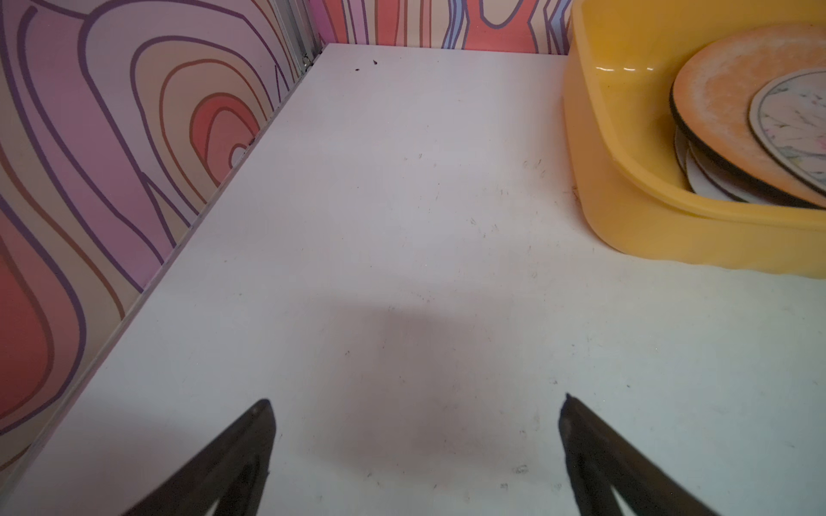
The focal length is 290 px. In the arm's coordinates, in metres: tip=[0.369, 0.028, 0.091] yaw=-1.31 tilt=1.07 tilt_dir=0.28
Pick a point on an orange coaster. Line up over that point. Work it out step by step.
Orange coaster: at (724, 102)
Where the gripper would land: (419, 437)
Error right in the image: about 0.251 m
Error up in the image: about 0.214 m
Image right, in the arm's axes = (cos(yaw), sin(yaw)) = (cos(-1.31), sin(-1.31)) = (0.258, -0.966)
Image up, in the arm's axes = (-sin(yaw), cos(yaw)) = (0.966, 0.258)
Move = error right * image right + error up * image up = 0.251 * (0.258, -0.966) + 0.214 * (0.966, 0.258) = (0.271, -0.187) m
Goal = tip + move = (0.369, 0.028) + (0.271, -0.187) = (0.640, -0.159) m
Distance to move = sqrt(0.271^2 + (-0.187)^2) = 0.329 m
Lined up before moving (within 0.02 m)? 0.329 >= 0.02, so no
